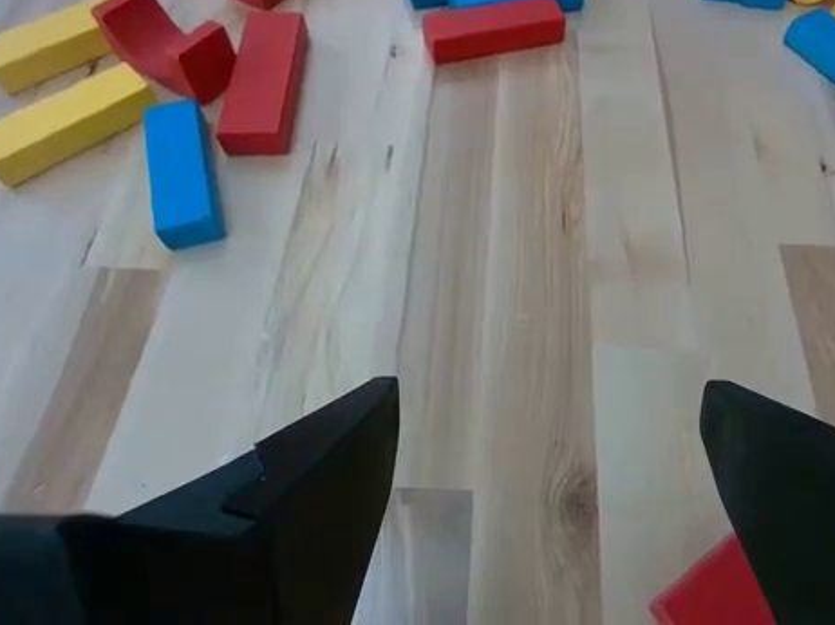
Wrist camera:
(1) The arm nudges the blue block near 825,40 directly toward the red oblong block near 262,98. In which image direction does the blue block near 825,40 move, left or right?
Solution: left
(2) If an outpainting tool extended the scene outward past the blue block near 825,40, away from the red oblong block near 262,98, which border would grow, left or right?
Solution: right
